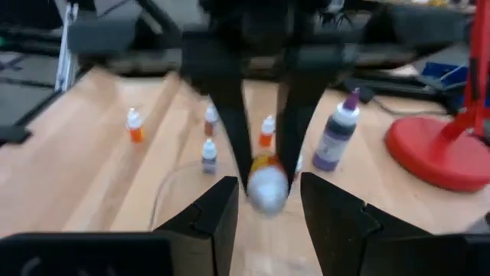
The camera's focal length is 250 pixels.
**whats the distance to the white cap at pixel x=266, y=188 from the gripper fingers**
0.6 cm

